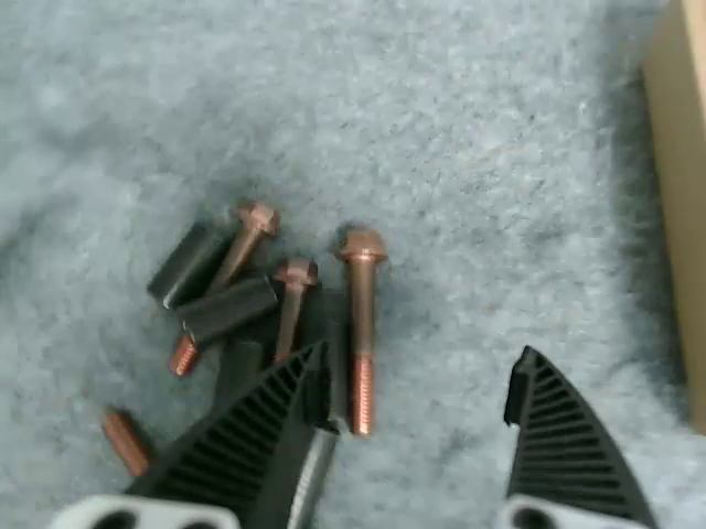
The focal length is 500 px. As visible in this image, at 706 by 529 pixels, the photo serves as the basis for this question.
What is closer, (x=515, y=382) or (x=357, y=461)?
(x=515, y=382)

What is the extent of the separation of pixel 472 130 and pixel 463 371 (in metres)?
0.096

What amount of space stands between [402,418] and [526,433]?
3.41 inches

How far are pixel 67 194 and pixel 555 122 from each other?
0.207m

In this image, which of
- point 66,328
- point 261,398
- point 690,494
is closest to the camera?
point 261,398

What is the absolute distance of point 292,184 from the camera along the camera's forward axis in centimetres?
20.4

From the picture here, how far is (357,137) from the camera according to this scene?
207mm

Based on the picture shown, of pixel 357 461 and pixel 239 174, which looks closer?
pixel 357 461

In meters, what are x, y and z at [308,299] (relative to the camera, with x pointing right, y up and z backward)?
(-0.022, -0.013, -0.191)

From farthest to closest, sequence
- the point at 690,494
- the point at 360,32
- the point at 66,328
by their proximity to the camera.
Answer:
the point at 360,32 → the point at 66,328 → the point at 690,494

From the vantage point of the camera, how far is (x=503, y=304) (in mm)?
181

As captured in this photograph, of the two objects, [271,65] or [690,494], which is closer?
[690,494]

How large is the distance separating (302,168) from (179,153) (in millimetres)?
55

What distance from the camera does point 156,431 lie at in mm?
186

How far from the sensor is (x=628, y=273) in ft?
0.586

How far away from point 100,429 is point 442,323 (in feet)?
0.443

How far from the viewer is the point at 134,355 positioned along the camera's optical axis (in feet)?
0.639

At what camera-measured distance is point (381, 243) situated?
7.27 inches

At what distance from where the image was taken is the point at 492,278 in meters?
0.184

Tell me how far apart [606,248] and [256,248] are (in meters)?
0.131

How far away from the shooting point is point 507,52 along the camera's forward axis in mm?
210

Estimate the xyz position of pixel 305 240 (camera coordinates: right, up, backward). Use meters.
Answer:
(-0.024, 0.010, -0.198)

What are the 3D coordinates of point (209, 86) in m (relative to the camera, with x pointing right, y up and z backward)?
(-0.070, 0.080, -0.222)
